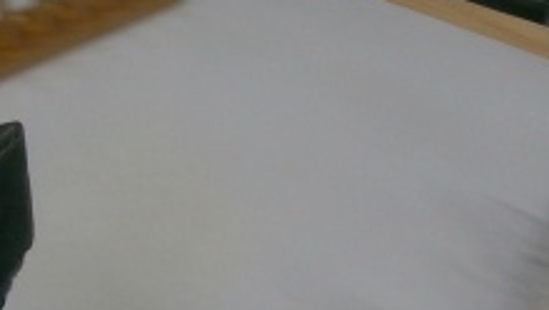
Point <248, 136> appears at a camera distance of 0.358 meters.
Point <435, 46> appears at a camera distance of 0.455 meters.
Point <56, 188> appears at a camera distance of 0.313 meters.
